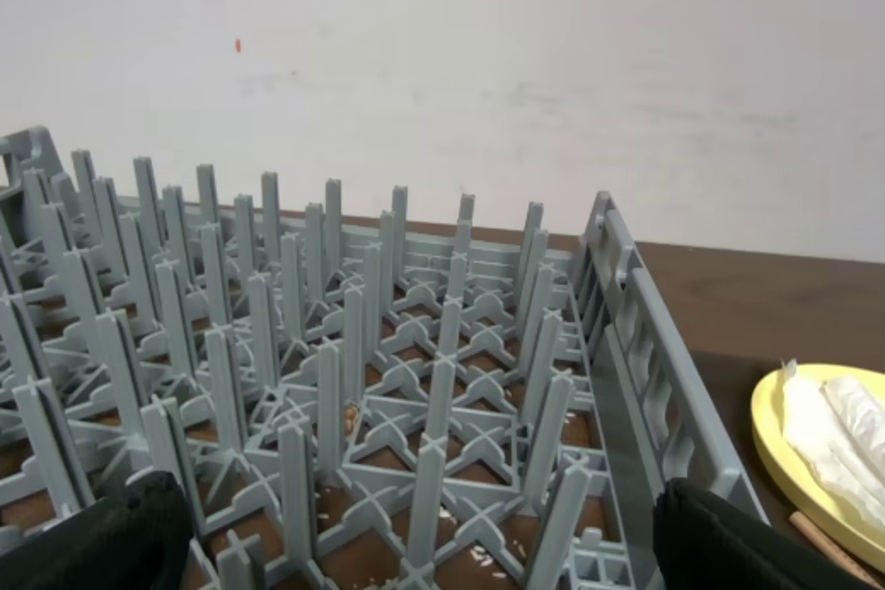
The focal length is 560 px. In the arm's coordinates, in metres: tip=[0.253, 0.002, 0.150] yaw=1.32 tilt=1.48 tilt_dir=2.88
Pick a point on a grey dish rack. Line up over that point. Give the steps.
Grey dish rack: pixel (439, 381)
Where the gripper would land: below the image
Error right in the image: about 0.016 m
Error up in the image: about 0.136 m
Image right, in the arm's axes = (cos(yaw), sin(yaw)) = (cos(1.32), sin(1.32)) = (0.248, 0.969)
Image up, in the arm's axes = (-sin(yaw), cos(yaw)) = (-0.969, 0.248)
Move = error right * image right + error up * image up = 0.016 * (0.248, 0.969) + 0.136 * (-0.969, 0.248) = (-0.128, 0.049) m
Target = tip + move = (0.253, 0.002) + (-0.128, 0.049) = (0.125, 0.051) m
Distance to move = sqrt((-0.128)^2 + 0.049^2) = 0.137 m
Lined up to begin with (within 0.02 m)? 0.137 >= 0.02, so no
